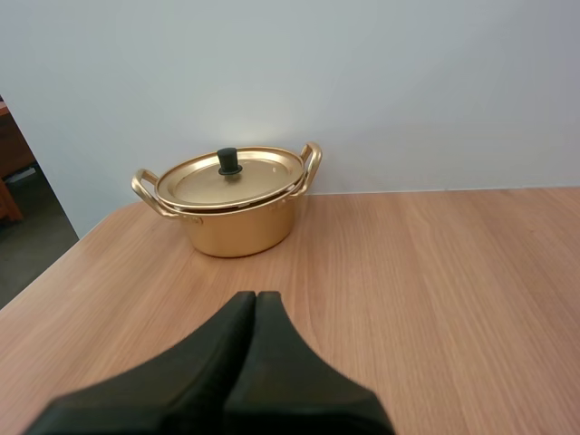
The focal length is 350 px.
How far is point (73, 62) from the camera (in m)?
0.45
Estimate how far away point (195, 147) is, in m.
0.49
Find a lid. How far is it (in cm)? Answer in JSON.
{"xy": [203, 178], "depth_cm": 40.3}
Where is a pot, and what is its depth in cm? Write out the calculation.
Location: (240, 230)
Edge pixels: (225, 148), (232, 256)
Size in the image = √((232 - 225)² + (256 - 148)²) = 108 px
Actual size ≈ 12.0 cm
Distance from the camera = focal length · actual size / size in the image = 350 · 12.0 / 108 = 38.9 cm
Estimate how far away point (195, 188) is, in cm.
38.1
